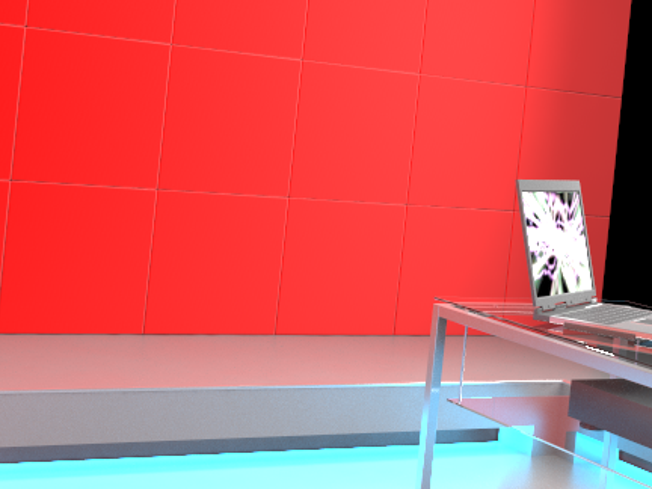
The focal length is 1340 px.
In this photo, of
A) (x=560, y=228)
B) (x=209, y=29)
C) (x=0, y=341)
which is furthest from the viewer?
(x=209, y=29)

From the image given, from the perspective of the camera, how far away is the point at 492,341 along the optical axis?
5209 mm

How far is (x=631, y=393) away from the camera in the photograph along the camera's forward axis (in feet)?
8.86

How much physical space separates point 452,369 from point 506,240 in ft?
3.02

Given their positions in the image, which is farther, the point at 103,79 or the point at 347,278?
the point at 347,278

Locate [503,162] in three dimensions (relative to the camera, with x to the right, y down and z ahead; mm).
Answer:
(703, -325, 5267)

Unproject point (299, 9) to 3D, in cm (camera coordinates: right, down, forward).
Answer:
(-10, -84, 477)

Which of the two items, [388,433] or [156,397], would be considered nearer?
[156,397]

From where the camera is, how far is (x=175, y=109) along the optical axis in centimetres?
461

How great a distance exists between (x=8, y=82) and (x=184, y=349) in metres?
1.04

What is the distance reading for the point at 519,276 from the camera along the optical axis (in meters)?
5.38

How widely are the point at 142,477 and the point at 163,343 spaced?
2.49 feet

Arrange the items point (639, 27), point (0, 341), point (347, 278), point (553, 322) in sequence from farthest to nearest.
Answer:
point (639, 27) > point (347, 278) > point (0, 341) > point (553, 322)

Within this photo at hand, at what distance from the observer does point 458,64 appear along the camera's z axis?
511 cm

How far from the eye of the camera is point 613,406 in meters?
2.67

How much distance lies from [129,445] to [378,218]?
56.2 inches

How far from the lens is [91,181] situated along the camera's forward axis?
4510 mm

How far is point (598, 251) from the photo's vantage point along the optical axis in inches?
218

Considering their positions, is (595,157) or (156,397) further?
(595,157)

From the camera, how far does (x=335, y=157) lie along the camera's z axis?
16.1 ft

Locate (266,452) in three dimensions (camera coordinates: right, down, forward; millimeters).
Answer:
(-183, 642, 4257)

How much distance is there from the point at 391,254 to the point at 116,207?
110cm

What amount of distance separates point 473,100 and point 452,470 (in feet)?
5.17
